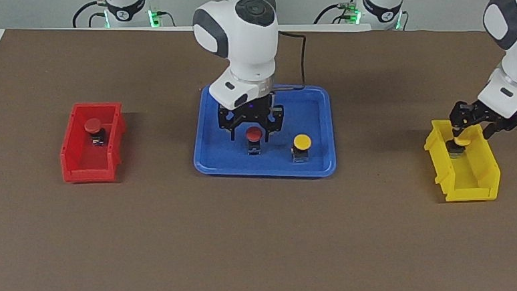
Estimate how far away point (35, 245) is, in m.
0.863
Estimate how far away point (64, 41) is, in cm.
120.6
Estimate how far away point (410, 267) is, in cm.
85.0
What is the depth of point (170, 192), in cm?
93.8
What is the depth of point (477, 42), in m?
1.236
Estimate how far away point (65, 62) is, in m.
1.156
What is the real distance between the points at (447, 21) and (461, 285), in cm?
159.4
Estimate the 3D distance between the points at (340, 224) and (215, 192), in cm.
28.9
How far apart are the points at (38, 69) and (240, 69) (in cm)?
69.0
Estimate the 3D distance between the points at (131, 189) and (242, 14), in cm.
50.1
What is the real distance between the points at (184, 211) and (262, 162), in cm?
21.5
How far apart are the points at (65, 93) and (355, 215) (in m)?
0.802
